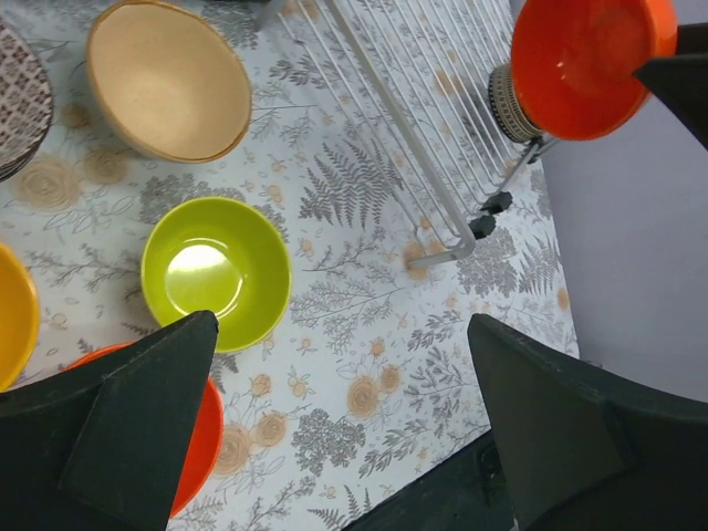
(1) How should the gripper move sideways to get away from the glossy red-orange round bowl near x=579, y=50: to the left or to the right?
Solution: left
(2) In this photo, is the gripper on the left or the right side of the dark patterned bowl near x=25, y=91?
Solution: right
